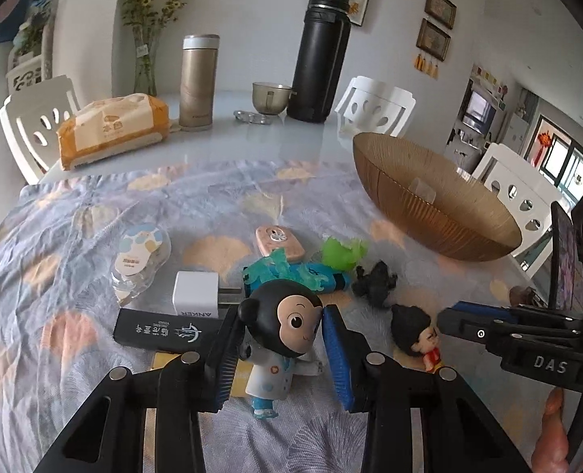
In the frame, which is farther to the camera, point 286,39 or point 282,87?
point 286,39

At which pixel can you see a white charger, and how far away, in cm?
[197,296], 13.8 cm

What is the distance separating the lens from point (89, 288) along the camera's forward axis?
5.61 inches

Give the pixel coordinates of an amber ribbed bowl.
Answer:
(437, 204)

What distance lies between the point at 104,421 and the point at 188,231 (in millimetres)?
186

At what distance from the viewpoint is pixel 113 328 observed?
5.01 inches

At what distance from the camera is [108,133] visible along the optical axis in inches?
11.05

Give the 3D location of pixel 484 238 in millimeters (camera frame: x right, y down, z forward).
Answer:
(175, -1, 175)

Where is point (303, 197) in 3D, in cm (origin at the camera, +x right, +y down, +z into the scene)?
(1.5, -4.7, 29.5)

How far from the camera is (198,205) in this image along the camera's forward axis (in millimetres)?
244

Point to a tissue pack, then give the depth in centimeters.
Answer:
(113, 130), 28.5 centimeters

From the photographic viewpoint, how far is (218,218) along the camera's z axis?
23.5 cm

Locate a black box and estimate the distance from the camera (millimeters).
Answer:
(162, 330), 128 millimeters

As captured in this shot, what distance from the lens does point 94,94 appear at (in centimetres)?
51.0

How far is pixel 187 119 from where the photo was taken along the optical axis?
414 millimetres

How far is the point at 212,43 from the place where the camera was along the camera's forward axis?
332 mm

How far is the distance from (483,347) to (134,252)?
1.052ft

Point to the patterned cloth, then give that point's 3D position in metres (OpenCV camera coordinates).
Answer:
(82, 228), at (-0.207, -0.011, 0.182)

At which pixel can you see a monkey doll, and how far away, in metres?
(280, 341), 0.102 metres

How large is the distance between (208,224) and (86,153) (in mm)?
265

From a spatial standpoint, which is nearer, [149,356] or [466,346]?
[149,356]

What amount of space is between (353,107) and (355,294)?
36.04 inches

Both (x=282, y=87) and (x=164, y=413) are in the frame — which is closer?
(x=164, y=413)
